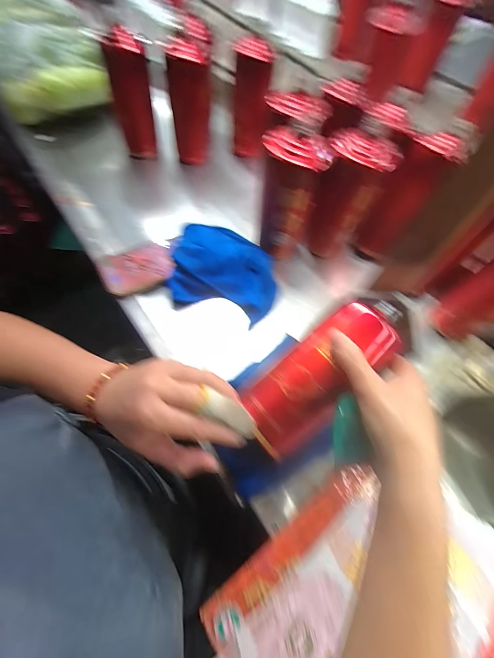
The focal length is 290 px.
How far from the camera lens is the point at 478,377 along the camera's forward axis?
0.400 m

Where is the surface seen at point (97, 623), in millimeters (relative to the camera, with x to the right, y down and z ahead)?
(-89, 175, 173)

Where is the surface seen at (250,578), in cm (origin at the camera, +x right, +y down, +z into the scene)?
(0.3, 24.2, 28.2)

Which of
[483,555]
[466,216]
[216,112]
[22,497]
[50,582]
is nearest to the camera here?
[50,582]

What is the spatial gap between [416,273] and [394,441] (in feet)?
0.566

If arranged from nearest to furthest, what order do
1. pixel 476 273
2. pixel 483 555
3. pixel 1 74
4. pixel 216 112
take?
pixel 483 555 → pixel 476 273 → pixel 1 74 → pixel 216 112

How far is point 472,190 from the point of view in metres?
0.217

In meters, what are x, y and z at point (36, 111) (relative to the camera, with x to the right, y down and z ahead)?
(-0.366, -0.378, 0.506)

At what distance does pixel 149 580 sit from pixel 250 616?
113mm

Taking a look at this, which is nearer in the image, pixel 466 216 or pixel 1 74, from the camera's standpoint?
pixel 466 216

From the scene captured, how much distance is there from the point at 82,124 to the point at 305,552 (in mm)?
745

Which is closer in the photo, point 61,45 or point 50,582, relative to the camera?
point 50,582

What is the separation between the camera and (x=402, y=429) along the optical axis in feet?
0.692

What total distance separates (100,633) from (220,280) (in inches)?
14.35

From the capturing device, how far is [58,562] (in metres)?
0.183

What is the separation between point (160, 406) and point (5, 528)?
0.111 meters

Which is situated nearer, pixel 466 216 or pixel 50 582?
pixel 50 582

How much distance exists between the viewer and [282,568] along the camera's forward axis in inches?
11.29

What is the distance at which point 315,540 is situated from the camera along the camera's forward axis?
0.297 metres

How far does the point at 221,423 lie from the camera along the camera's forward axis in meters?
0.242

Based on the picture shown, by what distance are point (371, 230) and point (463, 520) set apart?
38.3 cm

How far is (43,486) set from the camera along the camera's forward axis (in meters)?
0.210

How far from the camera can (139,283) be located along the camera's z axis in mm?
425
